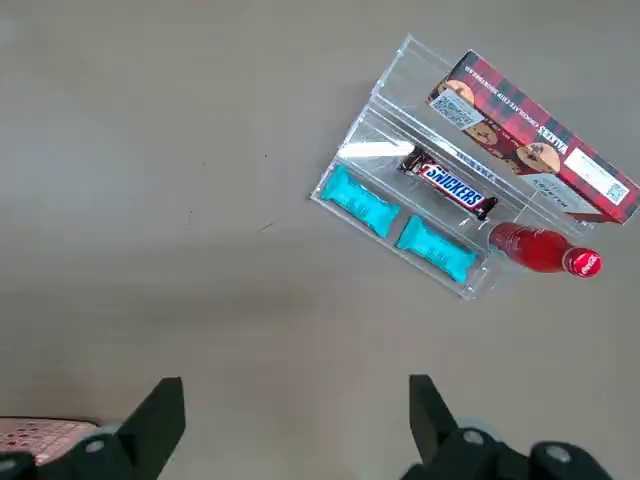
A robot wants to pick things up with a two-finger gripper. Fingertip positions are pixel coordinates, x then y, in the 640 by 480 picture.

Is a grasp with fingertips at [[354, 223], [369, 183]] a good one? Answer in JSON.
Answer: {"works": true}

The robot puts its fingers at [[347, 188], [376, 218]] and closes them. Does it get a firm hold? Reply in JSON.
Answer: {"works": false, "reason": "too_narrow"}

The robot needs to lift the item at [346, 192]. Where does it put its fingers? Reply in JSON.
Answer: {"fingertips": [[349, 220], [373, 186]]}

